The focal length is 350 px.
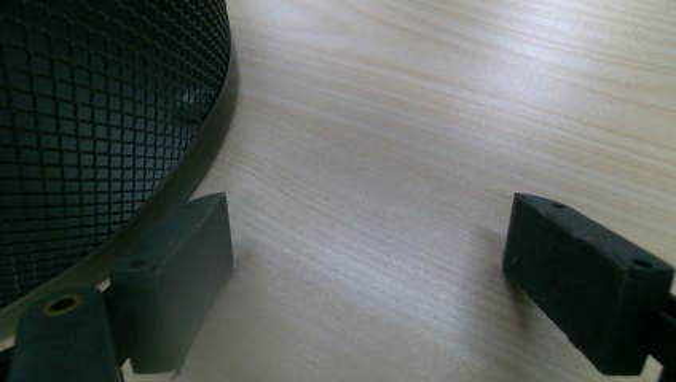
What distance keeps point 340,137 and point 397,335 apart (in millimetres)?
72

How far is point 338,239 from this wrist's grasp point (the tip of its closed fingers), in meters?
0.013

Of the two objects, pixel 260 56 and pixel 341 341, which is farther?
pixel 260 56

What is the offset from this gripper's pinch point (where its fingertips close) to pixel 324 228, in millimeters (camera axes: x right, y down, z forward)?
(-13, 6, 3)

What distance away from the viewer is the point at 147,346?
0.063m

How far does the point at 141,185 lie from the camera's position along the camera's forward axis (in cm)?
9.0

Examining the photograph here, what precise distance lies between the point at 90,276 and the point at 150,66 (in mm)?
54

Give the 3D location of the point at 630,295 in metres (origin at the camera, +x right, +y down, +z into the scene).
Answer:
(0.051, 0.018, 0.060)

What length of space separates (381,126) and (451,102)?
0.032 m

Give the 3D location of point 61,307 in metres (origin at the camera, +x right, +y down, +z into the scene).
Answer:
(-0.046, 0.020, 0.057)

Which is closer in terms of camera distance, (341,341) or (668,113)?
(341,341)

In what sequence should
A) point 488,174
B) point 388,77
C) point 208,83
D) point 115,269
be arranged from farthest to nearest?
point 388,77, point 488,174, point 208,83, point 115,269

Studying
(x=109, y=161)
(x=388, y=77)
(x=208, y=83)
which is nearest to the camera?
(x=109, y=161)

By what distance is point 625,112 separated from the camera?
0.456ft

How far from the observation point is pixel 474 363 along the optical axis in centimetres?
9.6

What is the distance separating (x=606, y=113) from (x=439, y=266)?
0.323ft

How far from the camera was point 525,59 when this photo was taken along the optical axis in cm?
15.3

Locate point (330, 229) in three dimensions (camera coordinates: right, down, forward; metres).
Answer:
(-0.002, 0.013, 0.115)

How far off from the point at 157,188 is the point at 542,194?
12.5cm

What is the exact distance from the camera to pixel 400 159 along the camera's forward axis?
0.420 feet

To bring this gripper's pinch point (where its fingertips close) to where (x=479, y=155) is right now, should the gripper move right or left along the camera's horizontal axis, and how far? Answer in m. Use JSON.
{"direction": "right", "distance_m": 0.044}

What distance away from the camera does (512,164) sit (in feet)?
0.418

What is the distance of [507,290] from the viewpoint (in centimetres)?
10.6

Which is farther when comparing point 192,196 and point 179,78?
point 192,196

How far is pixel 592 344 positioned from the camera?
66mm

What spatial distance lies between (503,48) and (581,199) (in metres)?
0.077

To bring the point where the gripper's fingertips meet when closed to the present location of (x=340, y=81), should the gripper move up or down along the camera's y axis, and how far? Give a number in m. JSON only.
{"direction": "up", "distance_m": 0.052}
